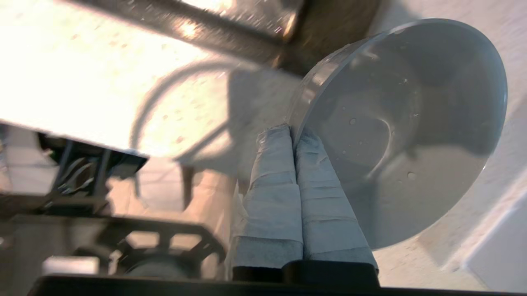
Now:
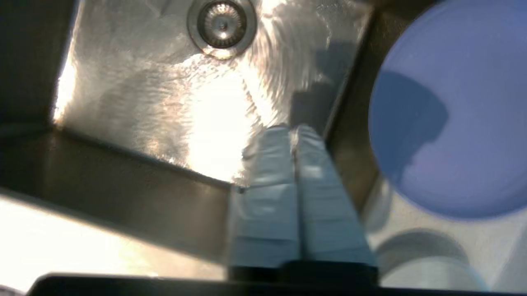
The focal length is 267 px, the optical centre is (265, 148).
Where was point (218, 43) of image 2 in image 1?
out of view
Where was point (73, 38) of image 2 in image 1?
out of view
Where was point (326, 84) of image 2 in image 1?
out of view
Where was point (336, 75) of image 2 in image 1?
out of view
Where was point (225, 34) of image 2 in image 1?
out of view
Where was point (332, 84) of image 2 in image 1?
out of view
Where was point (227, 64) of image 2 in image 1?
out of view
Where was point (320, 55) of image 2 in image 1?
out of view
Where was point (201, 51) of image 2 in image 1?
out of view
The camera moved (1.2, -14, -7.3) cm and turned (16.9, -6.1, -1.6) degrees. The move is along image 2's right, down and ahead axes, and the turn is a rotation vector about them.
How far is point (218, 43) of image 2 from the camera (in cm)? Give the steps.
In image 1: out of view, so can't triangulate
Depth by eye ≈ 46.5 cm
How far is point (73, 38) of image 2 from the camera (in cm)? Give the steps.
In image 1: out of view, so can't triangulate
Depth by eye ≈ 46.2 cm
